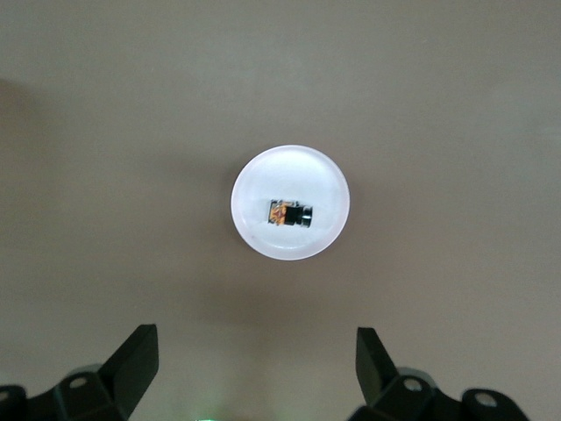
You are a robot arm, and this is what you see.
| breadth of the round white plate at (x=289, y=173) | 7 inches |
